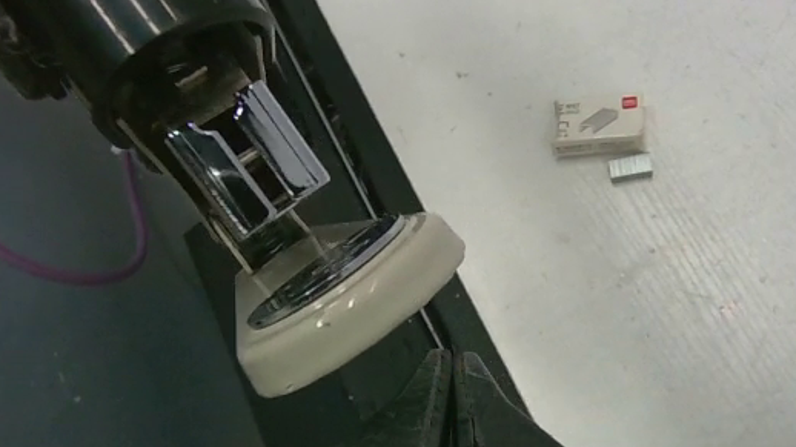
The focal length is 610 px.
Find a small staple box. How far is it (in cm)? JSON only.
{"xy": [604, 123], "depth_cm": 35.2}
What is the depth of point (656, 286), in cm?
34.2
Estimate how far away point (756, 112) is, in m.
0.344
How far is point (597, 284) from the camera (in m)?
0.353
